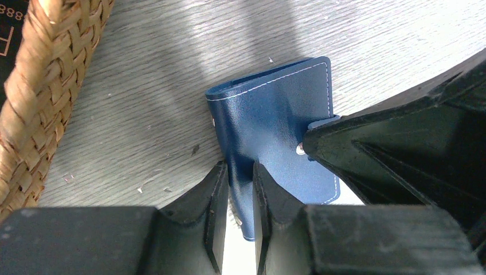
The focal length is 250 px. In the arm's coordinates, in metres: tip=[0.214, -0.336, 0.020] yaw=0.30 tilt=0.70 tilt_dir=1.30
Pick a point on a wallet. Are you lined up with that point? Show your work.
Wallet: at (270, 104)
Spot straight below the gripper: (237, 168)
Offset right in the image: about 0.015 m
Offset up in the image: about 0.039 m
Image right, in the arm's axes = (cos(yaw), sin(yaw)) = (cos(0.30), sin(0.30)) = (0.955, 0.296)
Image up, in the arm's axes = (-sin(yaw), cos(yaw)) = (-0.296, 0.955)
Move = offset right * image right + offset up * image up = 0.015 * (0.955, 0.296) + 0.039 * (-0.296, 0.955) = (0.003, 0.042) m
Goal = tip + move = (0.214, -0.336) + (0.003, 0.042) = (0.217, -0.294) m
Distance to move = sqrt(0.003^2 + 0.042^2) = 0.042 m
Lined up (within 0.02 m)? 0.042 >= 0.02, so no
